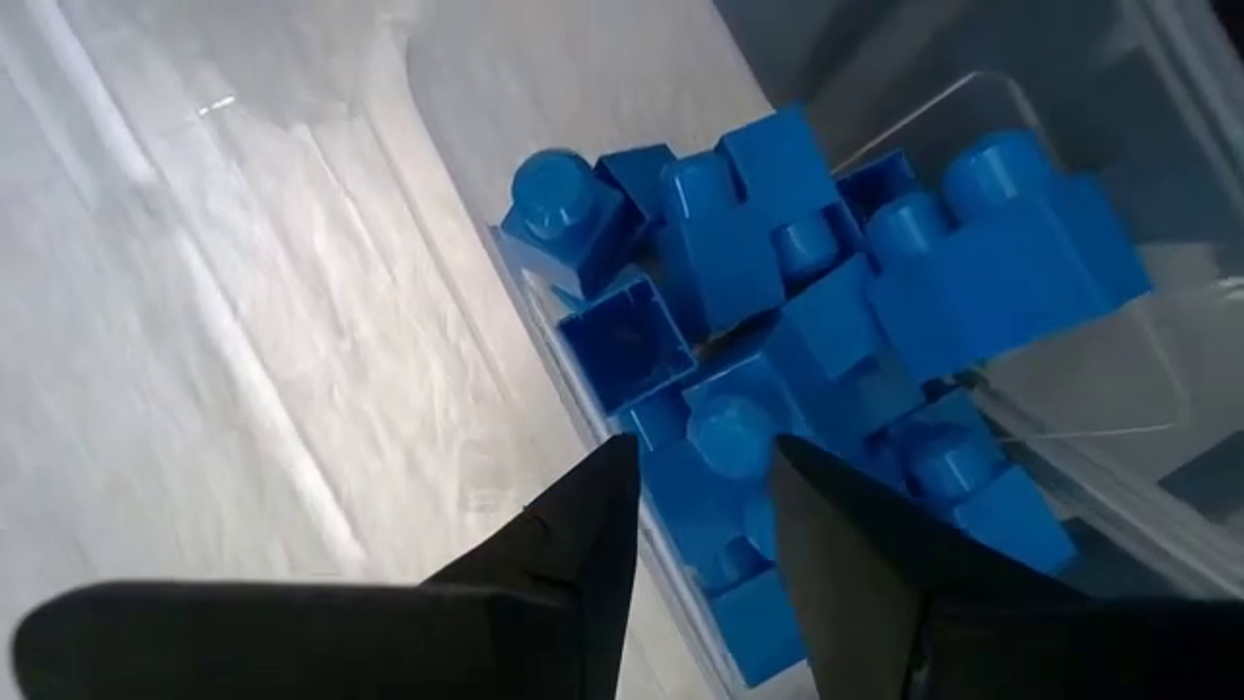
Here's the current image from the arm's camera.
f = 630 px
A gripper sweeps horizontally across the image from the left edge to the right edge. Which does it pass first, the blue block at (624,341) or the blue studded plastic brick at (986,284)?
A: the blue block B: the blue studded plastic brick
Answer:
A
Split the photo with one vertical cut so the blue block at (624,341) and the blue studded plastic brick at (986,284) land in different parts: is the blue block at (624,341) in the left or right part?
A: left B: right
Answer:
A
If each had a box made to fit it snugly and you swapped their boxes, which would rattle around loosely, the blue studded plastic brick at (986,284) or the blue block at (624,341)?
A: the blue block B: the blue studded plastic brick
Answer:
A
